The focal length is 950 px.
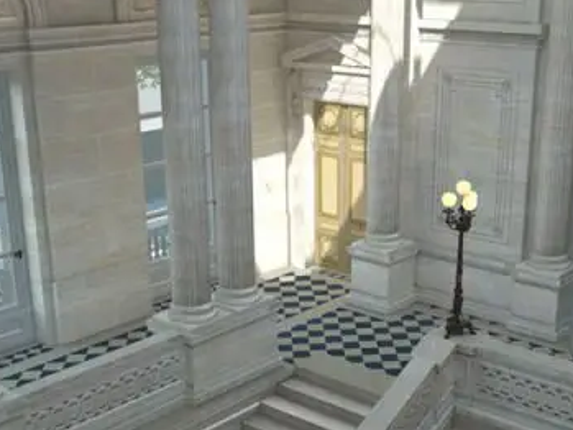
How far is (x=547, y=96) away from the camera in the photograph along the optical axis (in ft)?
33.8

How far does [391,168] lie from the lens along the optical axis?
1158 centimetres

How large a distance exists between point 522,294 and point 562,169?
1484 millimetres

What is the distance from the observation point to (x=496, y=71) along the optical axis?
10721 mm

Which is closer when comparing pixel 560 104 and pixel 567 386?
pixel 567 386

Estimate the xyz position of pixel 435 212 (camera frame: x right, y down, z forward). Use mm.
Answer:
(1837, -28, 11616)

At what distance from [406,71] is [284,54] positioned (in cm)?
196

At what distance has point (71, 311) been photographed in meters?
10.7

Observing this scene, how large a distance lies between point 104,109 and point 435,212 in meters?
4.14

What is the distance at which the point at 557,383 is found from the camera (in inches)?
338

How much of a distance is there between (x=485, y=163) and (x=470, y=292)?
160 cm

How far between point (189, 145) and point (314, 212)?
4.58m

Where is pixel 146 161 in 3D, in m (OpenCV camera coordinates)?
(-1.67, -0.64, 11.47)

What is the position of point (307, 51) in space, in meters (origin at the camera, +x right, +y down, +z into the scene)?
(0.28, -2.11, 12.40)

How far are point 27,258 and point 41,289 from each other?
0.38 m

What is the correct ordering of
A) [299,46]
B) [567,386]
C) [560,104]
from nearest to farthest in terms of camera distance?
[567,386]
[560,104]
[299,46]

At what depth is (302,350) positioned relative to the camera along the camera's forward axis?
10.5m

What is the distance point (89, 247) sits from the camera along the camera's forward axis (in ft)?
35.2

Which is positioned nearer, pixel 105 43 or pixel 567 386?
pixel 567 386

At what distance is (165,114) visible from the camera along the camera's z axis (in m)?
9.01

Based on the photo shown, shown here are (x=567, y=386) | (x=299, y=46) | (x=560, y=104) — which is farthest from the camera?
(x=299, y=46)

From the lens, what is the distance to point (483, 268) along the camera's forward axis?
441 inches

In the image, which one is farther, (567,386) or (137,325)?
(137,325)
